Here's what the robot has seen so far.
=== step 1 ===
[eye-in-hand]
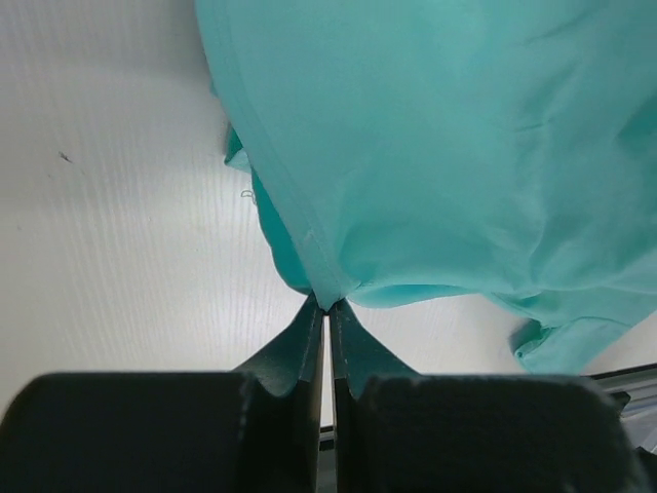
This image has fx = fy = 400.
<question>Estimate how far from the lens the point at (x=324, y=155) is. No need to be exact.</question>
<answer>239 mm</answer>
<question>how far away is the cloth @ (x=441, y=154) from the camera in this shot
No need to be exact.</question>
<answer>274 mm</answer>
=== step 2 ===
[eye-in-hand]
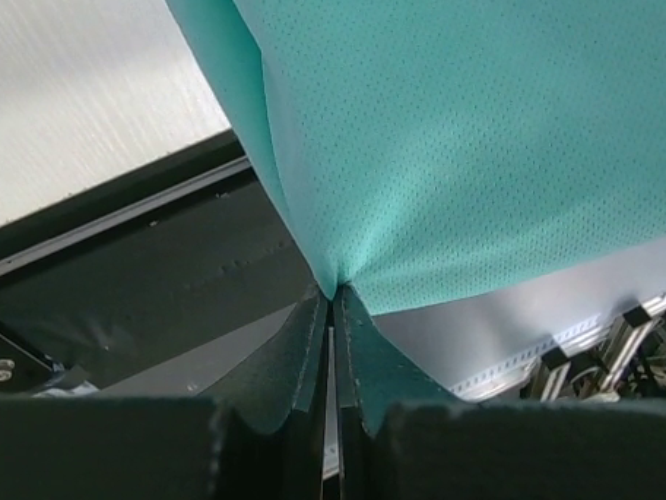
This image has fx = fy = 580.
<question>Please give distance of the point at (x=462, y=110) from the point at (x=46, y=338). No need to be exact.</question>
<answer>298 mm</answer>
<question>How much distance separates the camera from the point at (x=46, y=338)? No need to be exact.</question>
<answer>335 mm</answer>
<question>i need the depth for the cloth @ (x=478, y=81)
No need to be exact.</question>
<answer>135 mm</answer>
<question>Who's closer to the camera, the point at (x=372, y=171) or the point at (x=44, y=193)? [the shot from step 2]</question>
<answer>the point at (x=372, y=171)</answer>
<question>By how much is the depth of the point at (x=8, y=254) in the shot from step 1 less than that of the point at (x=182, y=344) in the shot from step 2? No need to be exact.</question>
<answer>168 mm</answer>
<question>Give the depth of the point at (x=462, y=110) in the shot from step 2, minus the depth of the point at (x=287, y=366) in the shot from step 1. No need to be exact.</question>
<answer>54 mm</answer>
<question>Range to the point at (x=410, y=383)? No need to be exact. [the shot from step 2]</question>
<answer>78 mm</answer>
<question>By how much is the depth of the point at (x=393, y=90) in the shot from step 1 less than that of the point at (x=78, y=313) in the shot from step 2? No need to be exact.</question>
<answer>88 mm</answer>
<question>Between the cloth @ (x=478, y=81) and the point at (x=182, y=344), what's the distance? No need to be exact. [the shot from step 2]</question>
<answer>314 mm</answer>
